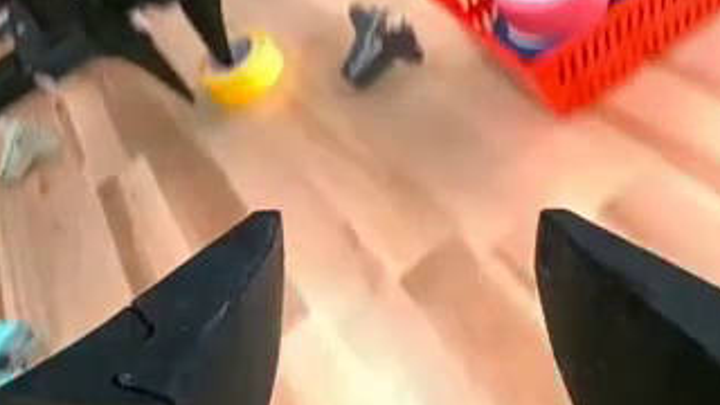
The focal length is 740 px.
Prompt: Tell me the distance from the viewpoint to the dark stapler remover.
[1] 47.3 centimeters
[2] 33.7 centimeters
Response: 1

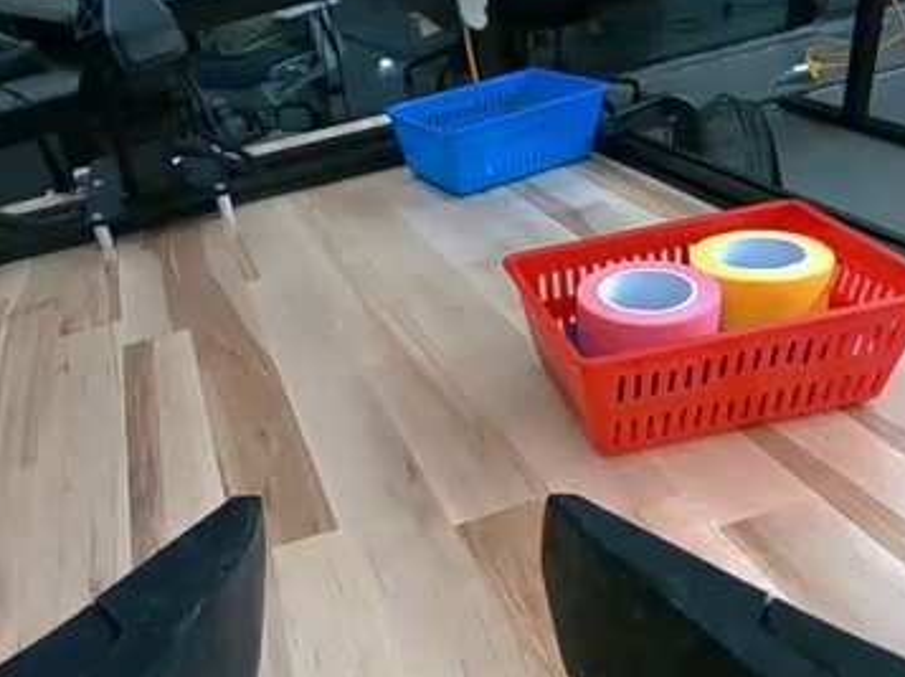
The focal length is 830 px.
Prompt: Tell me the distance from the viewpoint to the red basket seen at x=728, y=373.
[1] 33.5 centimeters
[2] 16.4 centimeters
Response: 1

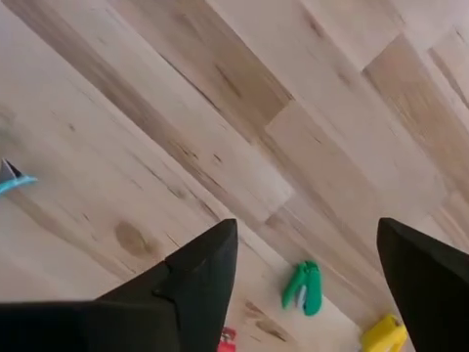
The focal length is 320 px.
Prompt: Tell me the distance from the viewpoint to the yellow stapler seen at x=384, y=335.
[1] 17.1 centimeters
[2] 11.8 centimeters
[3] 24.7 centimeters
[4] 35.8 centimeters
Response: 3

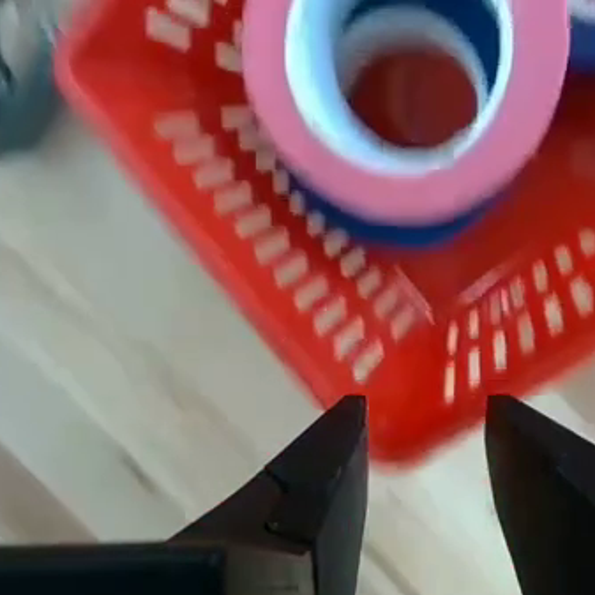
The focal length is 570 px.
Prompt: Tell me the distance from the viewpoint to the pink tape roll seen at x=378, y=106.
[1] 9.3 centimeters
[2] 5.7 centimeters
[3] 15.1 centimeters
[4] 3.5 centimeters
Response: 3

